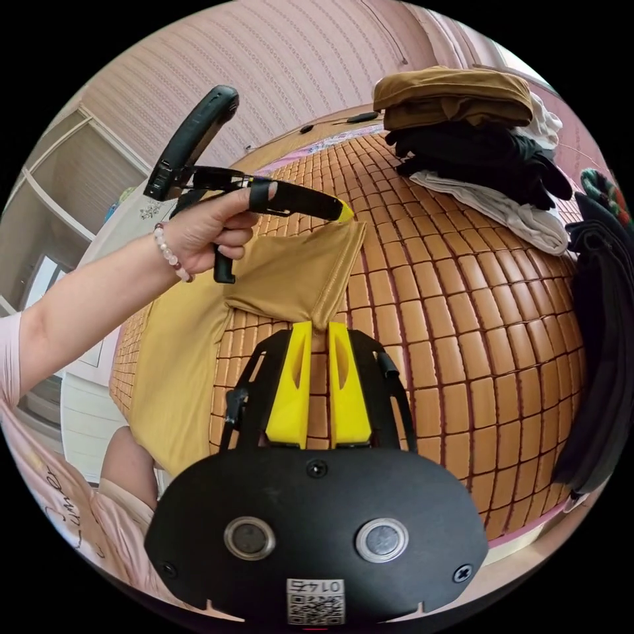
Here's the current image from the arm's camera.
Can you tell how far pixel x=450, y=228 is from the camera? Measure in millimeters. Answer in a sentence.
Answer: The distance between the camera and pixel x=450, y=228 comes out to 153 millimeters.
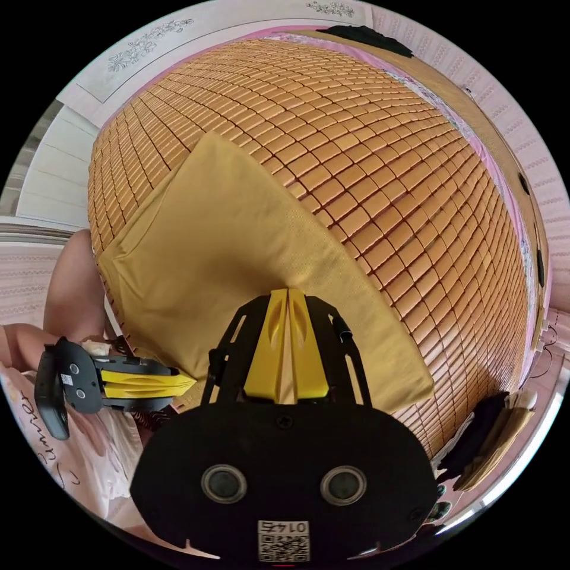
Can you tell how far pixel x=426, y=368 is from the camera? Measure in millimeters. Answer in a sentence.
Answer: The distance between the camera and pixel x=426, y=368 comes out to 156 millimeters.
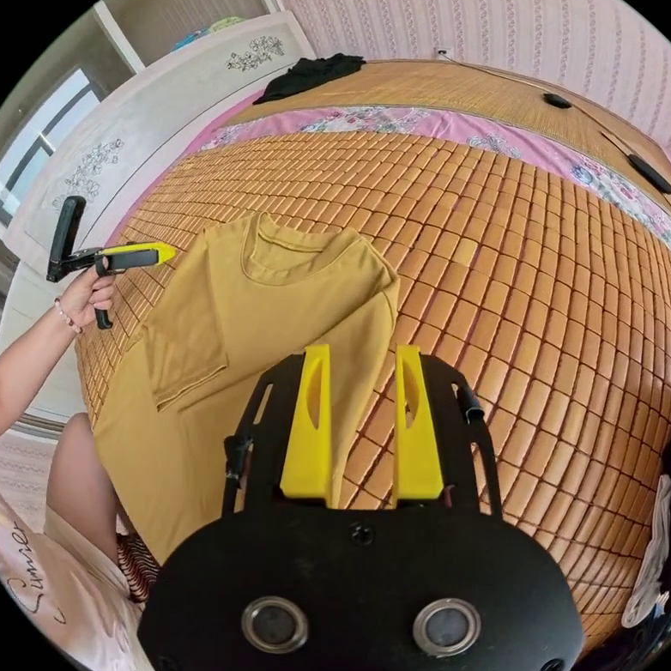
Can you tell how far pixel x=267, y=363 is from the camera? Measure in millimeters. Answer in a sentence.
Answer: The distance between the camera and pixel x=267, y=363 comes out to 236 millimeters.
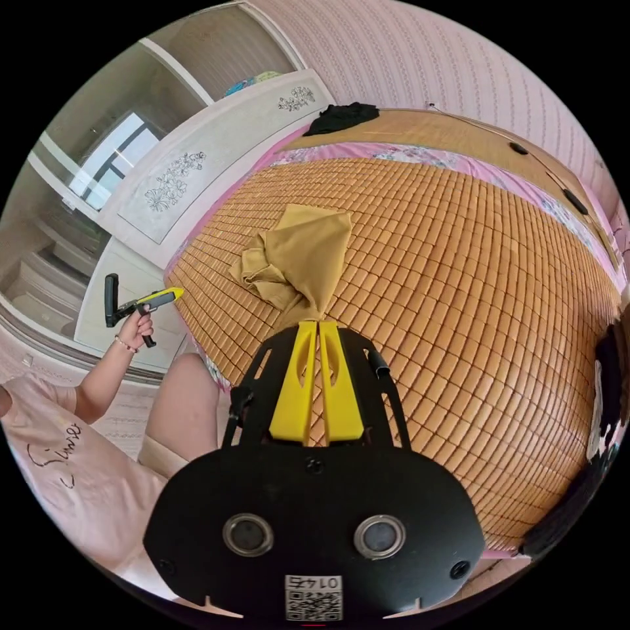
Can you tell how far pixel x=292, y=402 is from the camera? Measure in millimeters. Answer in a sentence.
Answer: The distance between the camera and pixel x=292, y=402 comes out to 68 millimeters.
